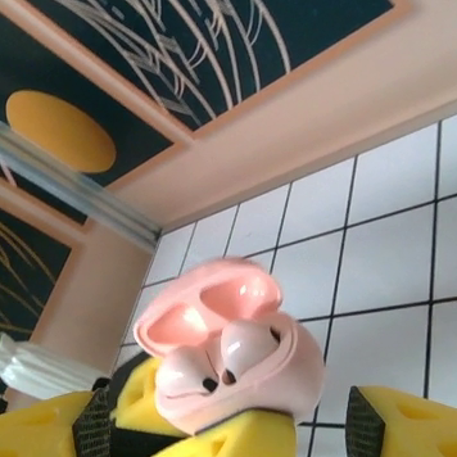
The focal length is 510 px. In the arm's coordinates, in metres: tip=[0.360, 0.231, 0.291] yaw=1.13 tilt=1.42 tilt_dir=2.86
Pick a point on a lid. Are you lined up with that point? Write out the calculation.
Lid: at (225, 290)
Where the gripper would land if lowered vertically: right of the picture
Gap right in the picture ~ -0.013 m
Gap up in the picture ~ 0.051 m
Picture right, in the arm's axes = (cos(yaw), sin(yaw)) = (cos(1.13), sin(1.13)) = (0.427, 0.904)
Picture up, in the arm's axes = (-sin(yaw), cos(yaw)) = (-0.904, 0.427)
Move = gap right * picture right + gap up * picture up = -0.013 * (0.427, 0.904) + 0.051 * (-0.904, 0.427) = (-0.052, 0.010) m
Goal = tip + move = (0.360, 0.231) + (-0.052, 0.010) = (0.308, 0.241) m
Length of the move = sqrt((-0.052)**2 + 0.010**2) = 0.053 m
Lined up (within 0.02 m)? 0.053 >= 0.02, so no
